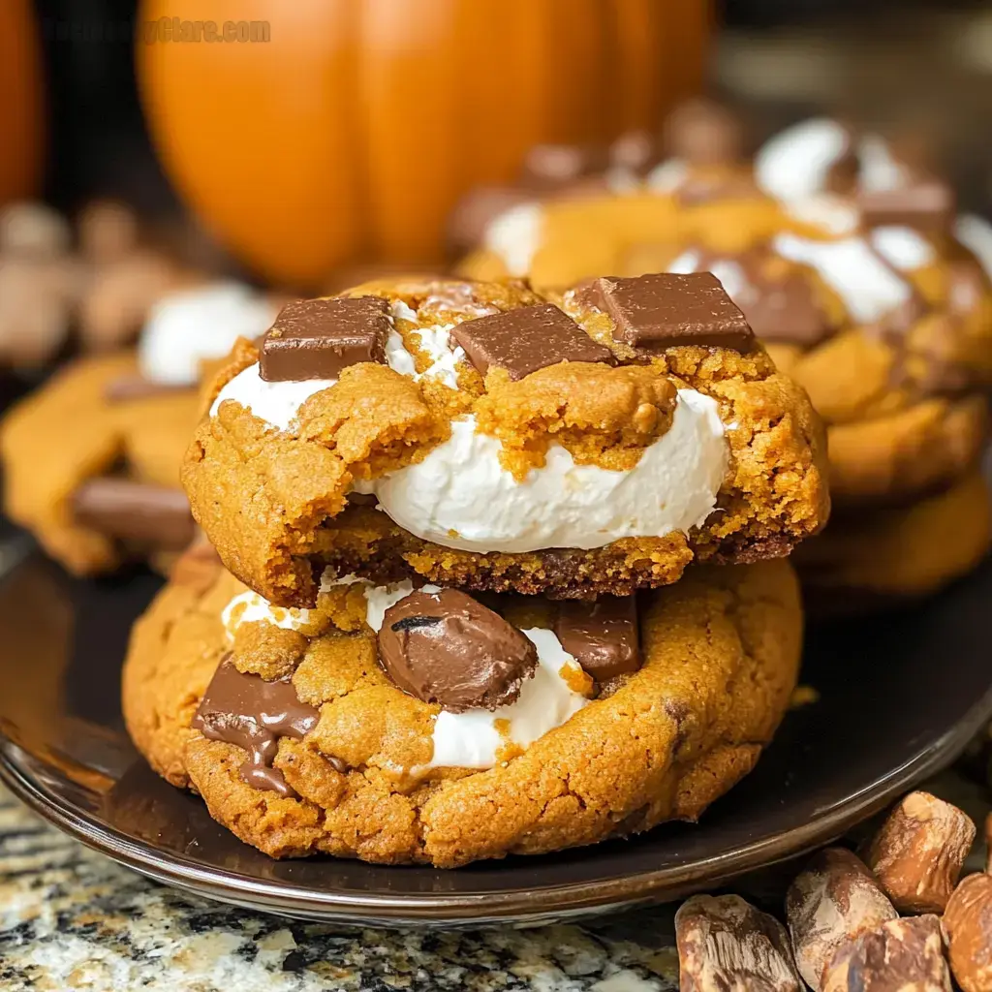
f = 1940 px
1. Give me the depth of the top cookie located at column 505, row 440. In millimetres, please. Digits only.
243
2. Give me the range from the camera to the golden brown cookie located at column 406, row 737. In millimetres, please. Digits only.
252
